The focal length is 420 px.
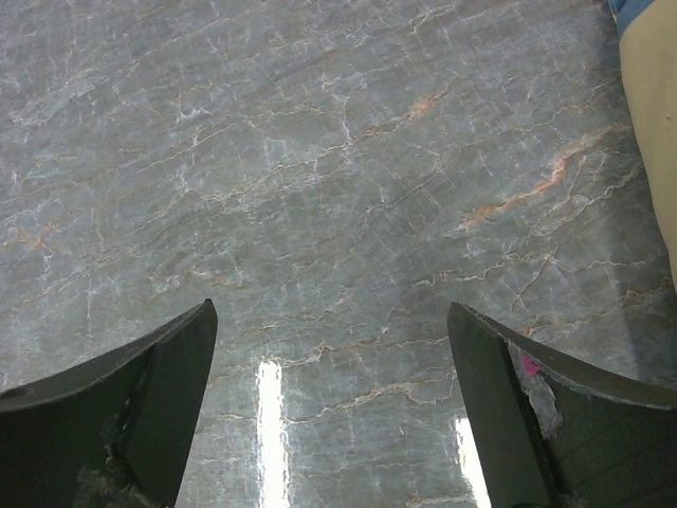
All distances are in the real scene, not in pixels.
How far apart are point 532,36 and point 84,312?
43.1 cm

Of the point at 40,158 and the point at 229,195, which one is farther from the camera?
the point at 40,158

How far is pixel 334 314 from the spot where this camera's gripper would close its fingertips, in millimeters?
156

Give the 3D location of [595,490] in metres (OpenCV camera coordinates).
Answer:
(0.044, 0.040, 0.069)

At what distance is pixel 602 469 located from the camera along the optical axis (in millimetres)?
65

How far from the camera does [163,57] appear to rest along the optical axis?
397mm

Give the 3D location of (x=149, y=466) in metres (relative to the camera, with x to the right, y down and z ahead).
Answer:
(-0.044, 0.050, 0.096)

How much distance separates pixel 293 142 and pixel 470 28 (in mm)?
173

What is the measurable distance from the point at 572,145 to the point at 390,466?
10.16 inches

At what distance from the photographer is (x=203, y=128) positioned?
0.367m

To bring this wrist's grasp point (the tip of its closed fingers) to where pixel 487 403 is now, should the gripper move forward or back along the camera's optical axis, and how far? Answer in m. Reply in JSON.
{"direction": "back", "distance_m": 0.037}

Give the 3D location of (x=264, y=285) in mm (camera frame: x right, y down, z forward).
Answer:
(-55, 23, 320)

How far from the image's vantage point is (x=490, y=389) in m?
0.110

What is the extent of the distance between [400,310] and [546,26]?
9.91 inches

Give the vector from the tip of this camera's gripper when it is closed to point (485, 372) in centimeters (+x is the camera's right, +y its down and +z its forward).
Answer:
(4.3, 1.1, -3.6)

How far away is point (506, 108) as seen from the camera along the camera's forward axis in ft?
1.029

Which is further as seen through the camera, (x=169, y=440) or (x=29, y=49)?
(x=29, y=49)

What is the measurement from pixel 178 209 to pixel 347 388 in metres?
0.205

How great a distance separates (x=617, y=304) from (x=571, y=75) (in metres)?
0.173

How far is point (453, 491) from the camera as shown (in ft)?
0.854

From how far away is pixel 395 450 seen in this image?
0.273m

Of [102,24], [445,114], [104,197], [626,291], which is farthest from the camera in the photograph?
[102,24]

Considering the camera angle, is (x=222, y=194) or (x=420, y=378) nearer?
(x=420, y=378)

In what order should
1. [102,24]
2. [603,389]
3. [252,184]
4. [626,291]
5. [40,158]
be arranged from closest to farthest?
[603,389], [626,291], [252,184], [40,158], [102,24]

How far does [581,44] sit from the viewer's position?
31.3 centimetres

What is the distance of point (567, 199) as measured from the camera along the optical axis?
28.8cm

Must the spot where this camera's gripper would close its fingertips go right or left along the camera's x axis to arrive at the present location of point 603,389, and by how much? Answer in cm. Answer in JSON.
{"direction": "right", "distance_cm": 4.9}
